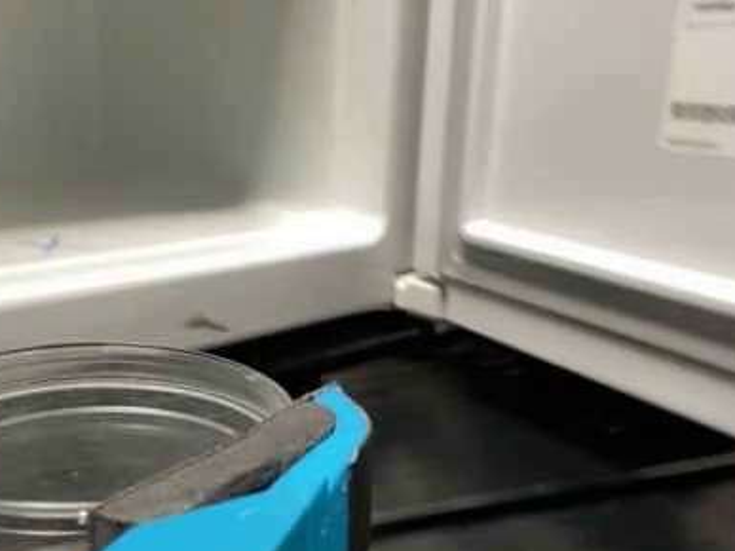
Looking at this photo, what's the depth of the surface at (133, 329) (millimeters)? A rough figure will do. 307 mm
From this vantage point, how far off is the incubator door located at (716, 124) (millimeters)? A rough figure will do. 261 mm
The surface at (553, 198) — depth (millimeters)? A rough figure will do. 321 mm
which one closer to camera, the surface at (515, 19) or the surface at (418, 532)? the surface at (418, 532)
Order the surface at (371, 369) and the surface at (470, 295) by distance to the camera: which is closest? the surface at (470, 295)
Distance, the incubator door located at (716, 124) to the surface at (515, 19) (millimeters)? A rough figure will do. 96 mm
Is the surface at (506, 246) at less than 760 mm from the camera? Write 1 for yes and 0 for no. 1
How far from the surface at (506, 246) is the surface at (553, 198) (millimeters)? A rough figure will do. 26 mm
